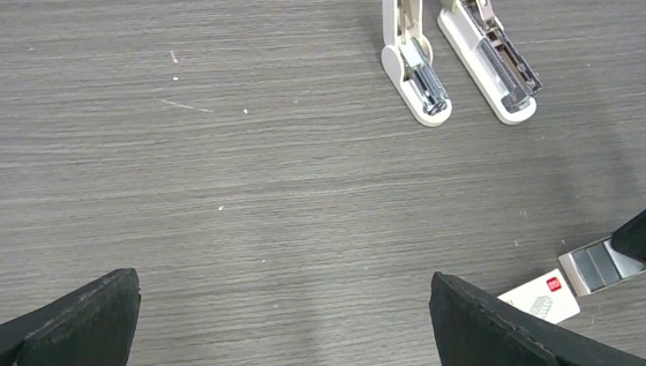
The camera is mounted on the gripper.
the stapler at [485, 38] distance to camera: 37.2 cm.
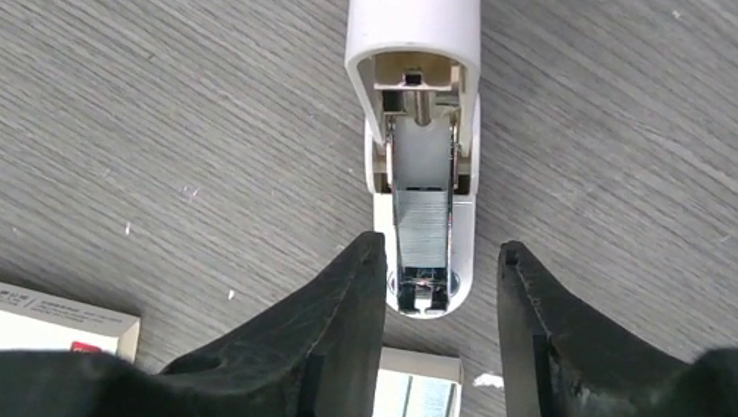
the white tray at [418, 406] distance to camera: 19.4 cm.
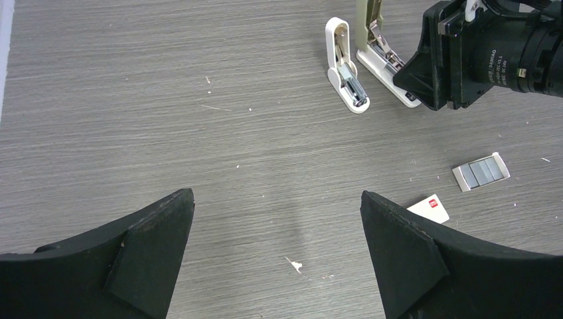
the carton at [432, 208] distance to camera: 31.3 cm.
